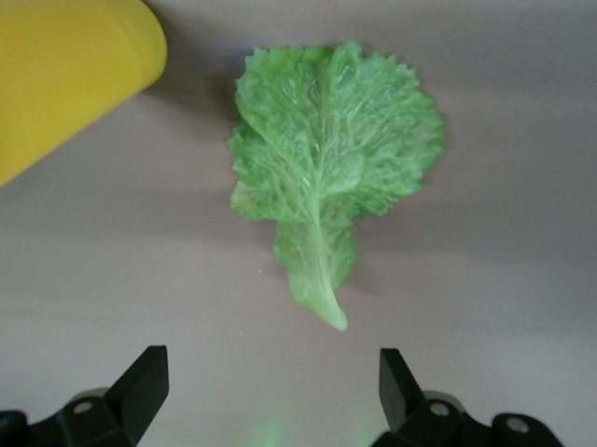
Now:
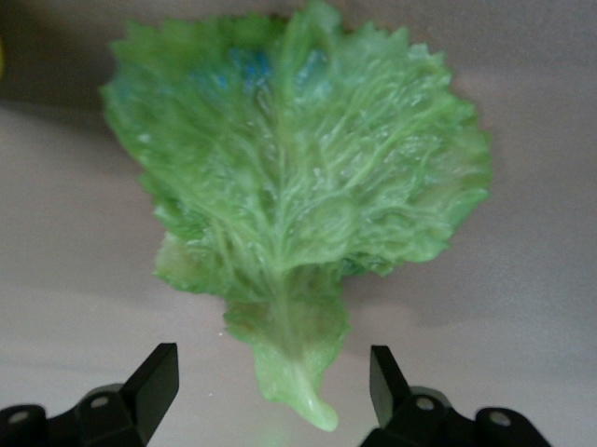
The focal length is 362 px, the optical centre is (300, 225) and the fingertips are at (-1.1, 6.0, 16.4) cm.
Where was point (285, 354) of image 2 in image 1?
[316, 262]
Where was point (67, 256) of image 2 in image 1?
[160, 203]
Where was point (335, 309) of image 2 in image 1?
[349, 238]
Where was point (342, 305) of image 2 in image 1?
[353, 237]
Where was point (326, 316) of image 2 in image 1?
[343, 241]
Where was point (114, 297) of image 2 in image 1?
[185, 238]
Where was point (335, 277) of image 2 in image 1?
[348, 216]
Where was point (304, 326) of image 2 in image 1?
[329, 246]
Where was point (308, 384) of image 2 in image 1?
[330, 287]
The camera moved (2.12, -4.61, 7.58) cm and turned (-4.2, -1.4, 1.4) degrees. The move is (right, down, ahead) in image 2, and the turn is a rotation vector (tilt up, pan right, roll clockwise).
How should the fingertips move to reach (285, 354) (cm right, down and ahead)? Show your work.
Match in image 1: (316, 262)
Lens distortion: small
Corrected for the turn = (316, 262) rotated by (4.2, 1.4, -1.4) degrees = (325, 235)
Disparity in y = 235 − 354 = -119 px
Pixels from centre = 235 − 225 = 10 px
Depth = (focal length × move down − pixels from centre × move ahead) / disparity = (362 × (-4.61) − 10 × 7.58) / (-119) = (-1668.82 − 75.8) / (-119) = -1744.62 / (-119) = 14.7 cm
Right of the camera = (x − centre x) × depth / focal length = (285 − 300) × 14.7 / 362 = -0.6 cm
Down from the camera = (y − centre y) × depth / focal length = (354 − 225) × 14.7 / 362 = 5.2 cm
From the fingertips = (right, down, depth) − fingertips = (-0.6, 5.2, 14.7) − (-1.1, 6.0, 16.4) = (0.5, -0.8, -1.7) cm
Would the fingertips close on that exact spot? yes
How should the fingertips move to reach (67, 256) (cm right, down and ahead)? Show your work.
Match in image 1: (160, 203)
Lens distortion: small
Corrected for the turn = (160, 203) rotated by (4.2, 1.4, -1.4) degrees = (168, 180)
Disparity in x = 168 − 67 = 101 px
Pixels from centre = 168 − 300 = -132 px
Depth = (focal length × move right − pixels from centre × move ahead) / disparity = (362 × 2.12 − (-132) × 7.58) / 101 = (767.44 − (-1000.56)) / 101 = 1768 / 101 = 17.5 cm
Right of the camera = (x − centre x) × depth / focal length = (67 − 300) × 17.5 / 362 = -11.3 cm
Down from the camera = (y − centre y) × depth / focal length = (256 − 225) × 17.5 / 362 = 1.5 cm
From the fingertips = (right, down, depth) − fingertips = (-11.3, 1.5, 17.5) − (-1.1, 6.0, 16.4) = (-10.2, -4.5, 1.1) cm
Would the fingertips close on that exact spot? no
